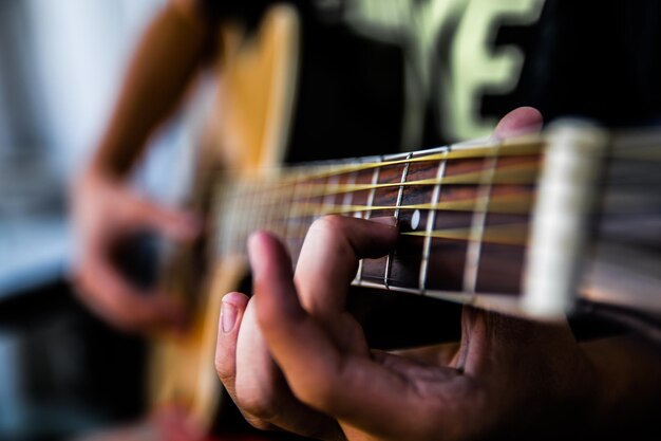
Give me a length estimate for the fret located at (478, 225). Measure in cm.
4.3 centimetres
